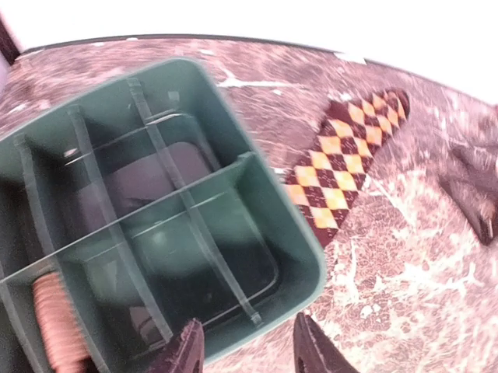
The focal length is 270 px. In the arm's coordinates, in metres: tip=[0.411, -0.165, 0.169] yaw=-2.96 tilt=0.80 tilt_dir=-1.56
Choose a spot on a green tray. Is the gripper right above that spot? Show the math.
Green tray: at (213, 246)
Spot straight below the gripper: (218, 303)
Gap right in the picture: about -0.008 m
Gap up in the picture: about 0.045 m
Picture right, in the arm's axes = (cos(yaw), sin(yaw)) = (cos(-2.96), sin(-2.96)) = (-0.984, -0.181)
Picture up, in the arm's axes = (-sin(yaw), cos(yaw)) = (0.181, -0.984)
Move = gap right * picture right + gap up * picture up = -0.008 * (-0.984, -0.181) + 0.045 * (0.181, -0.984) = (0.016, -0.043) m
Target = tip + move = (0.411, -0.165) + (0.016, -0.043) = (0.427, -0.208) m
Length of the move = sqrt(0.016^2 + (-0.043)^2) = 0.046 m
Lined up (within 0.02 m)? 0.046 >= 0.02, so no
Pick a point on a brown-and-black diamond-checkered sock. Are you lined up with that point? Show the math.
Brown-and-black diamond-checkered sock: at (324, 182)
Spot straight below the gripper: (218, 303)
Gap right in the picture: about 0.116 m
Gap up in the picture: about 0.126 m
Picture right, in the arm's axes = (cos(yaw), sin(yaw)) = (cos(-2.96), sin(-2.96)) = (-0.984, -0.181)
Picture up, in the arm's axes = (-sin(yaw), cos(yaw)) = (0.181, -0.984)
Move = gap right * picture right + gap up * picture up = 0.116 * (-0.984, -0.181) + 0.126 * (0.181, -0.984) = (-0.091, -0.145) m
Target = tip + move = (0.411, -0.165) + (-0.091, -0.145) = (0.320, -0.310) m
Length of the move = sqrt((-0.091)^2 + (-0.145)^2) = 0.171 m
Lined up (within 0.02 m)? 0.171 >= 0.02, so no
